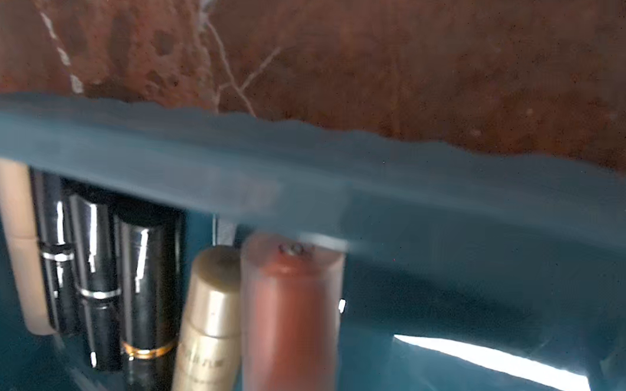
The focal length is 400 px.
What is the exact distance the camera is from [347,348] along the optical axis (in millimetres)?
118

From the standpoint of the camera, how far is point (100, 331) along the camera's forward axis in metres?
0.143

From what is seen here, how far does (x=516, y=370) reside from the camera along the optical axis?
97mm

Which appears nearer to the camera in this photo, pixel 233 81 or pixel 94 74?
pixel 233 81

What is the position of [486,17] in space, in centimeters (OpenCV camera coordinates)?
(3.3, -3.2, 8.0)

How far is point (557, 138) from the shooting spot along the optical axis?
8.2cm

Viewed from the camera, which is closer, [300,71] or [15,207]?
[300,71]

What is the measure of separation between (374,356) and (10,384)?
17.0 centimetres

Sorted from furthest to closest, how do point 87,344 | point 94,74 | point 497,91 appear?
point 87,344 → point 94,74 → point 497,91

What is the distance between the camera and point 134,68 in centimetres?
12.2

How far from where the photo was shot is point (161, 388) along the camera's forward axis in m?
0.146

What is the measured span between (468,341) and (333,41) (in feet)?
0.246

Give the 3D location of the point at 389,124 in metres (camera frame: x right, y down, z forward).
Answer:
(0.017, -0.015, 0.094)

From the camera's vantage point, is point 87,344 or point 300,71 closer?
point 300,71

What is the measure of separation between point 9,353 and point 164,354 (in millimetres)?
95

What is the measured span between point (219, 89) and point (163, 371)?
0.320 feet

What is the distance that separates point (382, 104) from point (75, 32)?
0.106 meters

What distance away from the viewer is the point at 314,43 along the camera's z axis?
3.77 inches

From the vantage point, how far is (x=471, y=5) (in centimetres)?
8.1

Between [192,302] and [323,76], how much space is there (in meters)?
0.070

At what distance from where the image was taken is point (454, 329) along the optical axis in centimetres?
10.1

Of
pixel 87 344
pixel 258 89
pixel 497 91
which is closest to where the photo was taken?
pixel 497 91

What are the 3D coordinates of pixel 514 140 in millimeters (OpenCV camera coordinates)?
(41, -10, 85)
